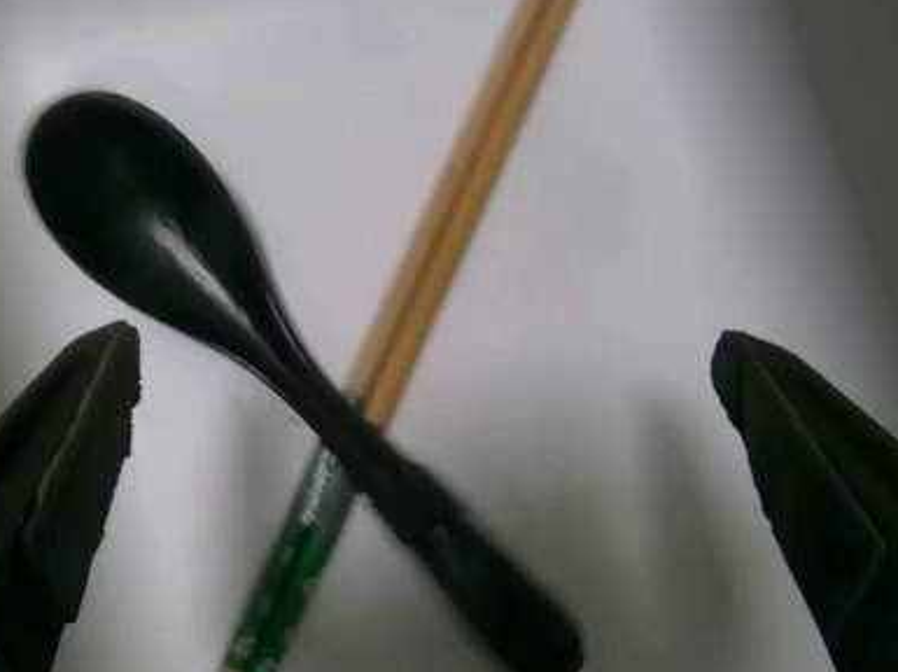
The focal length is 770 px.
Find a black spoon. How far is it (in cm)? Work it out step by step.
Position in the image: (285, 383)
Edges: (43, 112), (583, 652)
Size in pixels = sqrt((583 - 43)^2 + (652 - 112)^2) = 764 px
Actual size ≈ 18.0 cm
Depth = focal length * actual size / size in pixels = 770 * 18.0 / 764 = 18.1 cm
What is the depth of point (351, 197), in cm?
19.9
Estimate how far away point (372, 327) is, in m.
0.194
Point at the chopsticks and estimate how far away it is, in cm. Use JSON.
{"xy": [486, 173], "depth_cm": 19.6}
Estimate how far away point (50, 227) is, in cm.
17.7
